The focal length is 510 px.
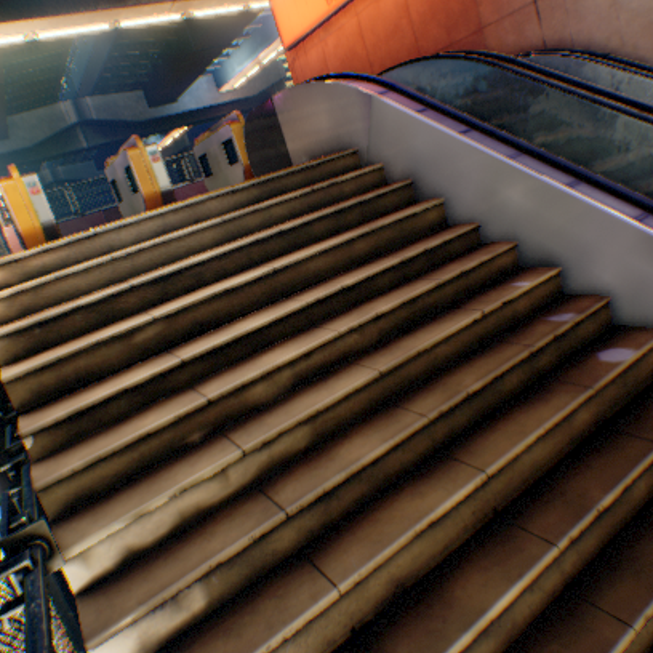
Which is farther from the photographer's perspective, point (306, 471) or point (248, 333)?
point (248, 333)

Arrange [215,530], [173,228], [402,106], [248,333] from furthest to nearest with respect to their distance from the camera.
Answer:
[402,106]
[173,228]
[248,333]
[215,530]

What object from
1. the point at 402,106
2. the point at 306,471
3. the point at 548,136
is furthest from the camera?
the point at 548,136

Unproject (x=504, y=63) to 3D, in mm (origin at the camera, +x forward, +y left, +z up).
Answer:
(6276, -2224, 3317)

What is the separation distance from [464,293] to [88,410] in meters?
2.94

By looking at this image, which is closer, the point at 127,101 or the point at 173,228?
the point at 173,228

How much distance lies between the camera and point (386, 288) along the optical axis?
14.0ft

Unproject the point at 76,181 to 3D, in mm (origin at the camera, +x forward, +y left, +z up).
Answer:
(55800, 28666, 16638)

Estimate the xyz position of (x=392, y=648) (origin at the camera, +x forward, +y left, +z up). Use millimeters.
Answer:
(2436, -287, -1422)

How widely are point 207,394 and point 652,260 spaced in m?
3.17

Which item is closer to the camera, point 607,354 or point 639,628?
point 639,628

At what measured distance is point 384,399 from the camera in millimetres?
3463

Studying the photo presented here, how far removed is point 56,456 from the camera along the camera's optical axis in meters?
2.98

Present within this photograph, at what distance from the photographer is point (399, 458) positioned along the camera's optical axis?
309 cm

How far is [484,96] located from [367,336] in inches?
168

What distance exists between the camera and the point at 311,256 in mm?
4283

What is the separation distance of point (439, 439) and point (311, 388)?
861 millimetres

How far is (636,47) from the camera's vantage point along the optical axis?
22.8ft

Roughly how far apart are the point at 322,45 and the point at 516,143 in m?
9.33

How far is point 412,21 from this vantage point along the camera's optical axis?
962 centimetres

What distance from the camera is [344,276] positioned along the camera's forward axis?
14.1 feet

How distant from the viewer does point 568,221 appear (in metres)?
4.03

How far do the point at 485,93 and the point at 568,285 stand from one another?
10.7 feet
